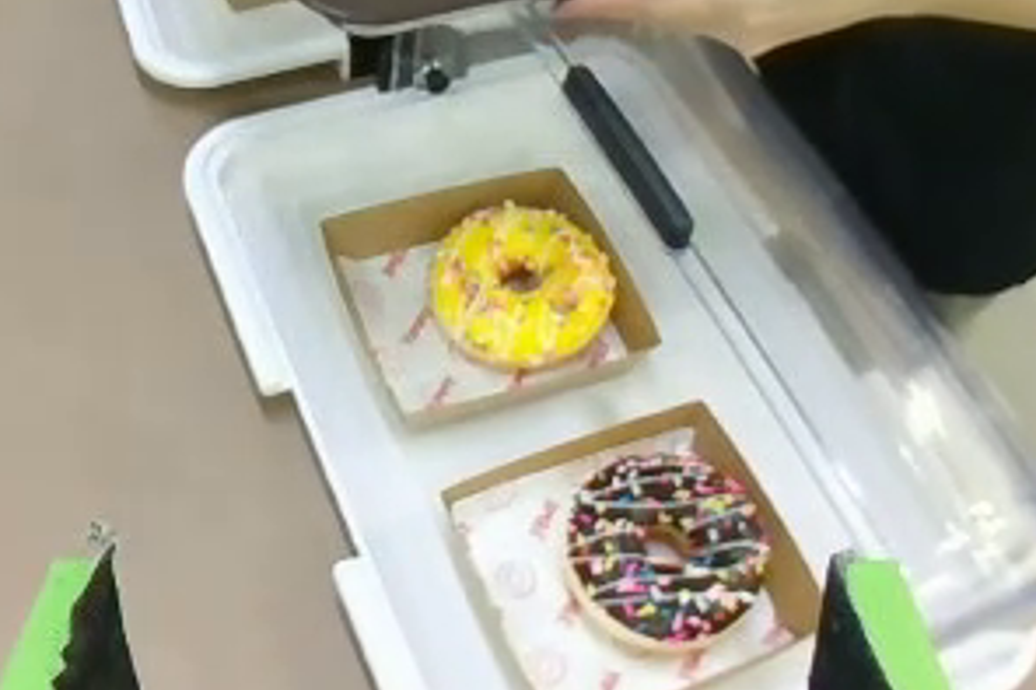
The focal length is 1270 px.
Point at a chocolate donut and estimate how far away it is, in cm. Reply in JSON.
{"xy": [663, 534], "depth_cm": 54.9}
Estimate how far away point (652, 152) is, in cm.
72.4
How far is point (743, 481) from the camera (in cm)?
57.1
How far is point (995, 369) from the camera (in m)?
1.79
